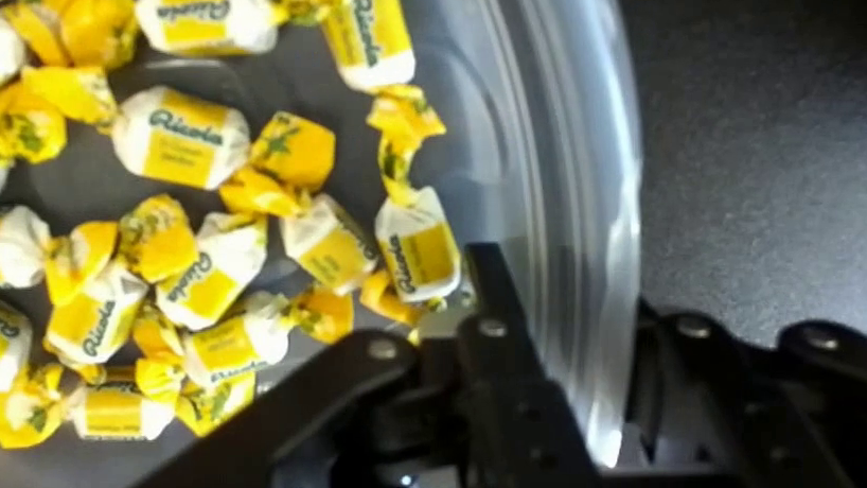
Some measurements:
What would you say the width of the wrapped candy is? 20 mm
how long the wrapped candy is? 29 mm
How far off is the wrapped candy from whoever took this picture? 168 mm
